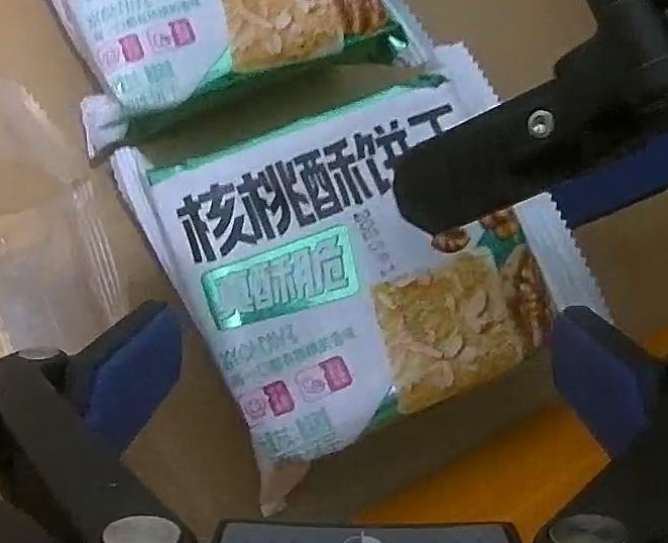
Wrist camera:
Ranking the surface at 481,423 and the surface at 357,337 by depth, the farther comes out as the surface at 481,423.
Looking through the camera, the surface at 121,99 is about 0.180 m away.
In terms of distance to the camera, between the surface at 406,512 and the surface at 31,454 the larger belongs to the surface at 406,512.
